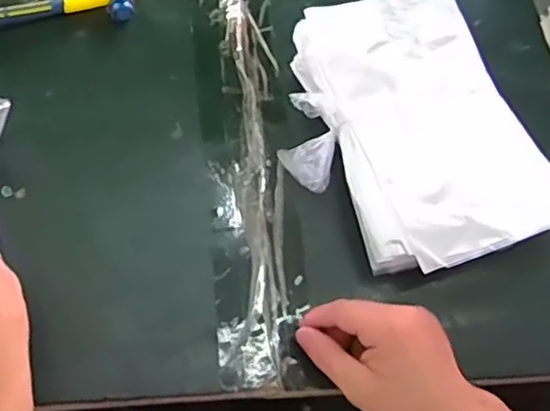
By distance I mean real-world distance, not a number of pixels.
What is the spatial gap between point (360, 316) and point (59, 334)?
0.774ft

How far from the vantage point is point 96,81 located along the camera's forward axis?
560 millimetres

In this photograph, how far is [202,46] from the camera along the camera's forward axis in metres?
0.589

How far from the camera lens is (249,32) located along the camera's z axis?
0.586 m

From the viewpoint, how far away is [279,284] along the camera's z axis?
51.4 centimetres

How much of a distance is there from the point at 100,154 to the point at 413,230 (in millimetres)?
278

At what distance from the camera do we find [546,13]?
639 millimetres

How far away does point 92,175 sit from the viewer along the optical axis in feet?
1.770

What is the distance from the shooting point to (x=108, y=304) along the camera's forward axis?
1.656 feet

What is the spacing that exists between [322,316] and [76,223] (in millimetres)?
226

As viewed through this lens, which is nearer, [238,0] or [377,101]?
[377,101]

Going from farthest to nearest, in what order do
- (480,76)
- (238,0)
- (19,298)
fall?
(238,0) > (480,76) > (19,298)

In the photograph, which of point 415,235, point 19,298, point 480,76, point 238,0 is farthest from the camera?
point 238,0

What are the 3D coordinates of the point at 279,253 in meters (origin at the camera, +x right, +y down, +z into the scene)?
(0.002, 0.039, 0.522)

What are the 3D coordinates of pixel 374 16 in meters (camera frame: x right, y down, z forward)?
(0.089, -0.170, 0.548)

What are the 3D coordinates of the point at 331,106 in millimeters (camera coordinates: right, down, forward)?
(47, -84, 516)

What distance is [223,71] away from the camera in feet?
1.899

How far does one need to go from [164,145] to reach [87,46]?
5.07 inches

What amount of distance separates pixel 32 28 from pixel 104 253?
0.783 feet

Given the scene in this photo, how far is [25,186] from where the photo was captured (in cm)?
52.6

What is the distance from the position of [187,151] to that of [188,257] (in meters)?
0.097

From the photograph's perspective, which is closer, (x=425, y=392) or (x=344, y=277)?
(x=425, y=392)
